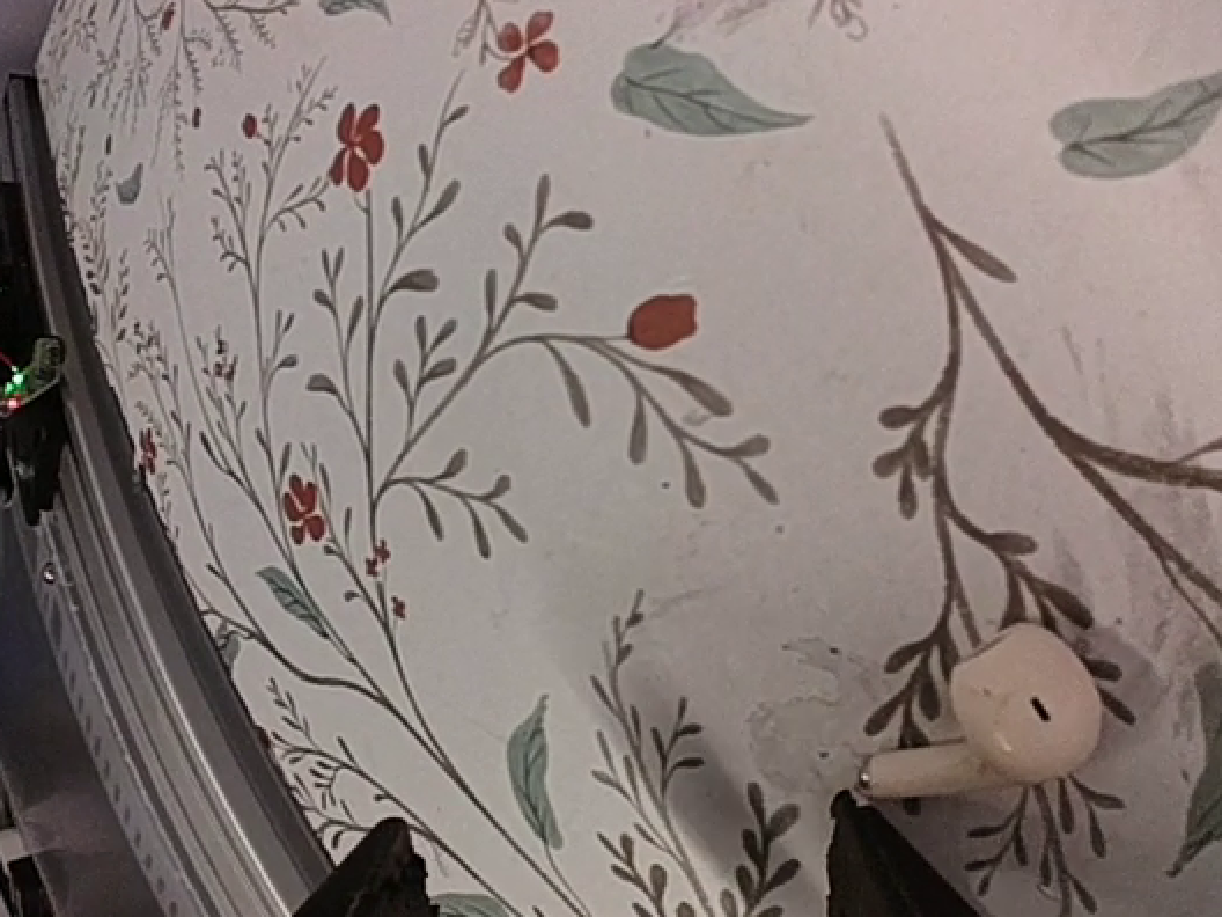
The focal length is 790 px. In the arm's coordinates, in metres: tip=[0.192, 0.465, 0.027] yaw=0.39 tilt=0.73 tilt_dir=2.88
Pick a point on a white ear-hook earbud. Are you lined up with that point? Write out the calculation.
White ear-hook earbud: at (1026, 702)
Where the gripper would land if lowered straight down: (697, 802)
Offset right in the image ~ 0.046 m
Offset up in the image ~ 0.024 m
Image right, in the arm's axes = (cos(yaw), sin(yaw)) = (cos(0.39), sin(0.39)) = (0.925, 0.380)
Image up, in the arm's axes = (-sin(yaw), cos(yaw)) = (-0.380, 0.925)
Move = offset right * image right + offset up * image up = 0.046 * (0.925, 0.380) + 0.024 * (-0.380, 0.925) = (0.033, 0.040) m
Target = tip + move = (0.192, 0.465) + (0.033, 0.040) = (0.225, 0.505) m
Length of the move = sqrt(0.033**2 + 0.040**2) = 0.052 m
Lined up (within 0.02 m)? 0.052 >= 0.02, so no
